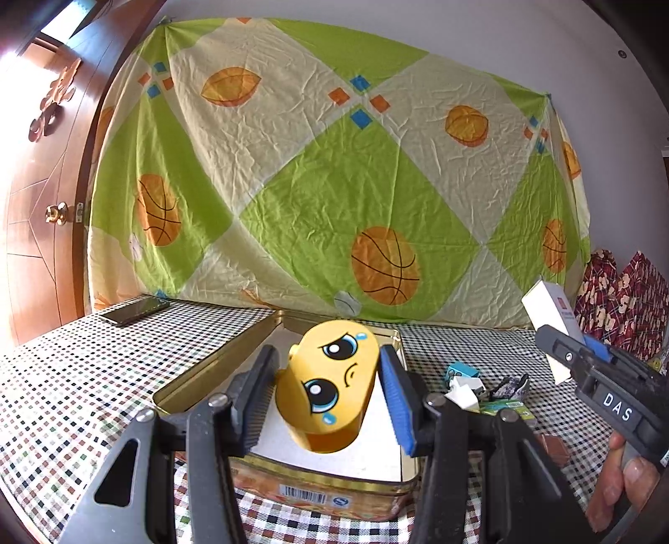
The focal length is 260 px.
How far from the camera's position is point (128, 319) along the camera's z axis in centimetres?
35.9

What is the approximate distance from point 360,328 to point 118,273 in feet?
2.209

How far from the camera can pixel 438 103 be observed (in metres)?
0.447

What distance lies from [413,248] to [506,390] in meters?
0.340

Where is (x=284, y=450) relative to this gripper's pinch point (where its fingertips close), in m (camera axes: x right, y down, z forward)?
(-0.034, 0.100, 0.046)

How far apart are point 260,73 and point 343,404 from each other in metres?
0.628

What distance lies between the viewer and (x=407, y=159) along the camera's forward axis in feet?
1.548

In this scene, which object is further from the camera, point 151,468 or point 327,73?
point 327,73

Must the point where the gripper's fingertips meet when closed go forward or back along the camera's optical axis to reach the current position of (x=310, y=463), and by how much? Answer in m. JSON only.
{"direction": "forward", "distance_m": 0.035}

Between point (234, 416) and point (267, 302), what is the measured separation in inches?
19.24

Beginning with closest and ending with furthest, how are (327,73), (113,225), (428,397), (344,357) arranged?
1. (428,397)
2. (344,357)
3. (327,73)
4. (113,225)

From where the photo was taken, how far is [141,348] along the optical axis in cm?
29.3

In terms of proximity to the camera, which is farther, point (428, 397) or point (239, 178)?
point (239, 178)

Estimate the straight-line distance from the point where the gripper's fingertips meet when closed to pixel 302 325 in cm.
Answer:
28.6

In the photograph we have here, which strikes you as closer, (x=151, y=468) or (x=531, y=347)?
(x=151, y=468)

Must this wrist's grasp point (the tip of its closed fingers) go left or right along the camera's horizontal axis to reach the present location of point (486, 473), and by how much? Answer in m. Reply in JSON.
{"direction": "right", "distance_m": 0.047}

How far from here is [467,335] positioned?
20.36 inches

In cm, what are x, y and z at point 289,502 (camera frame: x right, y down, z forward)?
(-2.5, 14.6, 12.5)

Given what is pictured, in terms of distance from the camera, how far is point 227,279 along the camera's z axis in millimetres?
519

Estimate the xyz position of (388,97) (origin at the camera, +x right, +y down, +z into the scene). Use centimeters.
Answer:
(13.7, -41.7, 44.1)

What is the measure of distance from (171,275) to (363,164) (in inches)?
18.36

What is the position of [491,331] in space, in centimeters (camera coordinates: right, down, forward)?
(41.5, 11.4, 54.1)

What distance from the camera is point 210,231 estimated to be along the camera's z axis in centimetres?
49.2

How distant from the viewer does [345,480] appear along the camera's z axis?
0.367 ft

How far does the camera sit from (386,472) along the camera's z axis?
0.159 meters

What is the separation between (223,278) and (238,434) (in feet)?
1.637

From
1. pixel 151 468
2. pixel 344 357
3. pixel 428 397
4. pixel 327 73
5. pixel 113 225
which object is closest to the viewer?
pixel 151 468
